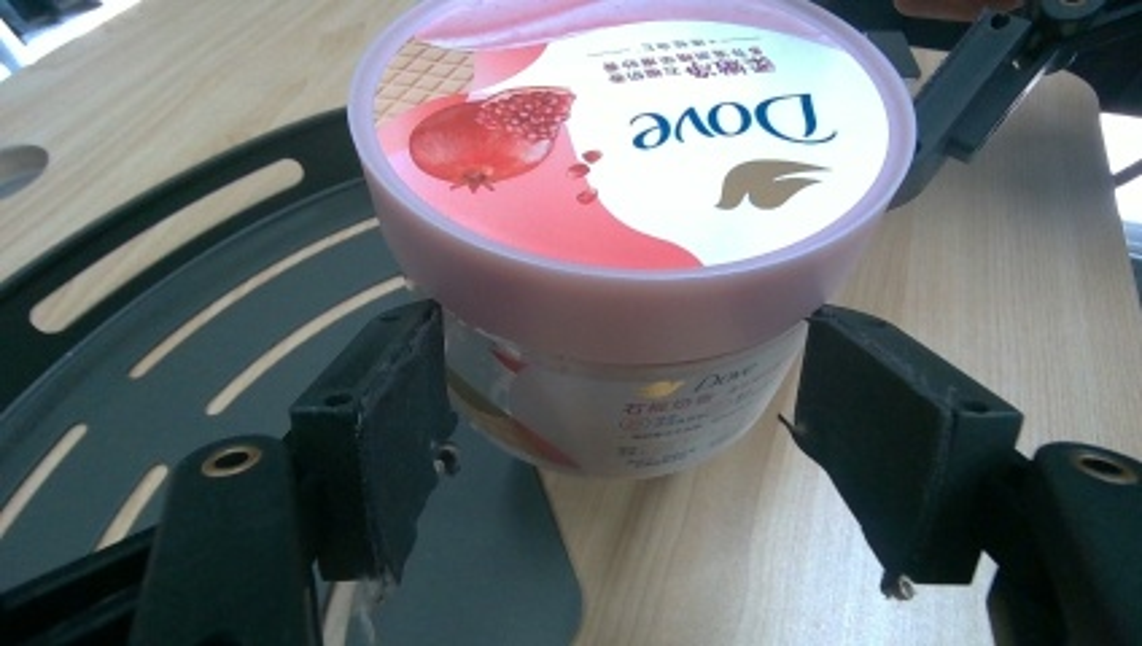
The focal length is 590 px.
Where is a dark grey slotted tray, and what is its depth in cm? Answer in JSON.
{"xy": [488, 590], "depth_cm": 16.7}
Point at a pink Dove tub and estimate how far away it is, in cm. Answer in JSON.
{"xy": [636, 157], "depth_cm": 8.0}
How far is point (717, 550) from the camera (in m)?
0.172
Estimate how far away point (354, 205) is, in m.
0.267
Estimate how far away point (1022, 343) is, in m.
0.208
